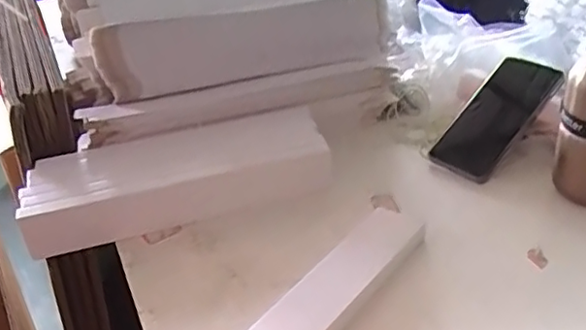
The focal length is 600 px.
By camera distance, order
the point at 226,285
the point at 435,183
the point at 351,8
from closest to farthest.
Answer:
the point at 226,285
the point at 435,183
the point at 351,8

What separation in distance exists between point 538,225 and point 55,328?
58.47 inches

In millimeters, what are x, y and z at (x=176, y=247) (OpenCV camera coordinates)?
(-113, 79, 577)

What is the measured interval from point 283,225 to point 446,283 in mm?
164

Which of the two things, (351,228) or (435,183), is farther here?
(435,183)

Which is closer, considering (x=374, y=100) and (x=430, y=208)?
(x=430, y=208)

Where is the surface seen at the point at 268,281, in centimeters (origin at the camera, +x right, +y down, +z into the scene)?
(-2.1, 10.0, 50.9)

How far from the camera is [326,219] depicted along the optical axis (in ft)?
1.93

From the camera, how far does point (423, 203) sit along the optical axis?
1.992 feet

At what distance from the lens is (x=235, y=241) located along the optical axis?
569mm

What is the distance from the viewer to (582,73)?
0.54m

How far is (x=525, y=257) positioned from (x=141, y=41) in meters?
0.46

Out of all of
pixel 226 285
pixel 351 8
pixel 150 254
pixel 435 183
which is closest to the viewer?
pixel 226 285

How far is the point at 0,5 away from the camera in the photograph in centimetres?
87.3

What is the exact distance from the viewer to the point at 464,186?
2.058 ft

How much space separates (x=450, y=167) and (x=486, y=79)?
11.5cm

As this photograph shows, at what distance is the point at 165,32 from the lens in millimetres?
680

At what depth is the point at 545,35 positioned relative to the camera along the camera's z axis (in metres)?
0.71

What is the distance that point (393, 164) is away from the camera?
26.05 inches

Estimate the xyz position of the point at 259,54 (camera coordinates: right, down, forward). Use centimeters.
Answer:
(-4.1, -13.7, 74.0)

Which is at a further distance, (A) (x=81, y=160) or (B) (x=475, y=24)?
(B) (x=475, y=24)

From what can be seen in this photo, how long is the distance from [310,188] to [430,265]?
155 mm

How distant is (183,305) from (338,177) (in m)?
0.22
